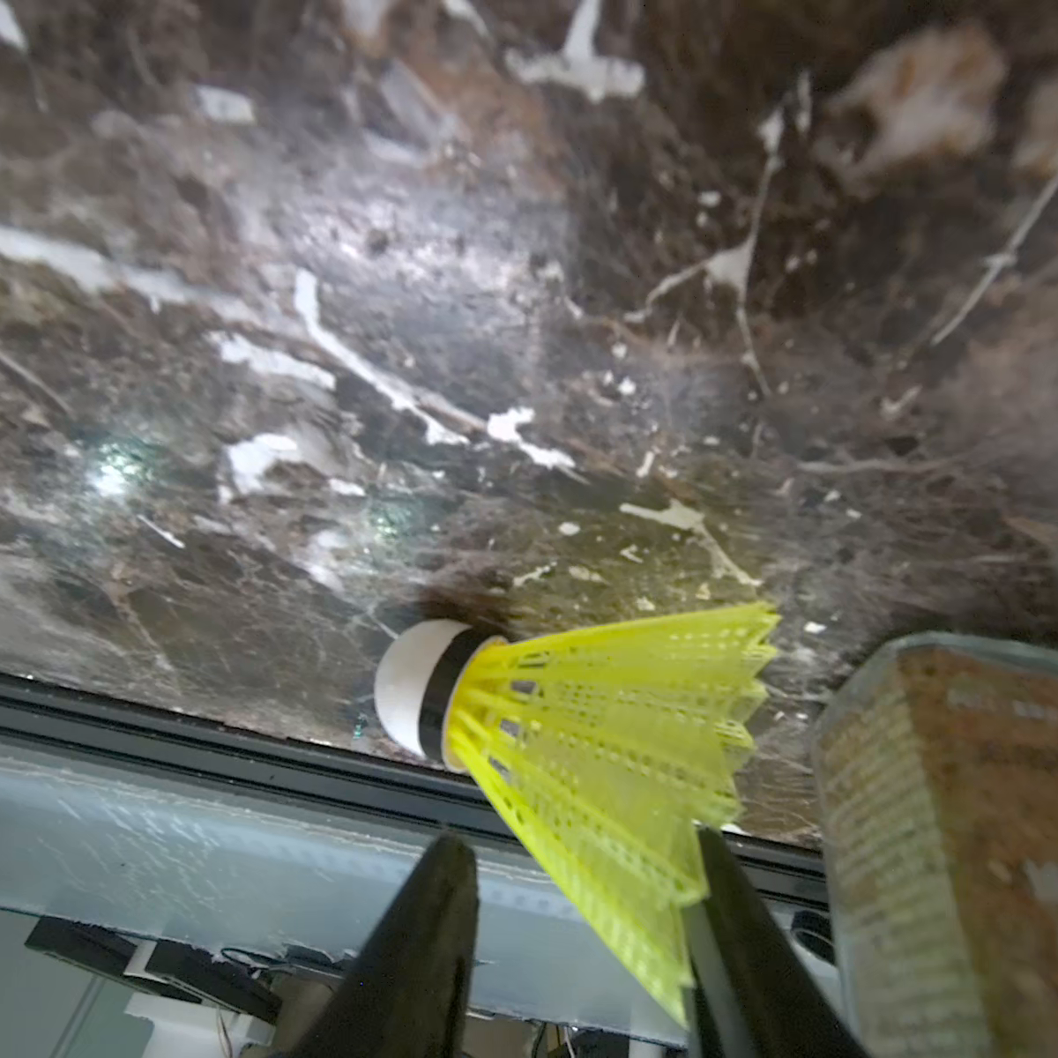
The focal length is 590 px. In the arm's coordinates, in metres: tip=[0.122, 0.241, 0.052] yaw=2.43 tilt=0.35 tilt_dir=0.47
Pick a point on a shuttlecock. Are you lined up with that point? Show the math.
Shuttlecock: at (563, 714)
Spot straight below the gripper: (601, 685)
Offset right in the image ~ -0.006 m
Offset up in the image ~ 0.000 m
Image right, in the arm's axes = (cos(yaw), sin(yaw)) = (cos(2.43), sin(2.43)) = (-0.757, 0.653)
Image up, in the arm's axes = (-sin(yaw), cos(yaw)) = (-0.653, -0.757)
Move = offset right * image right + offset up * image up = -0.006 * (-0.757, 0.653) + 0.000 * (-0.653, -0.757) = (0.005, -0.004) m
Target = tip + move = (0.122, 0.241) + (0.005, -0.004) = (0.127, 0.237) m
Distance to move = sqrt(0.005**2 + (-0.004)**2) = 0.006 m
Lined up (within 0.02 m)? 0.006 < 0.02, so yes
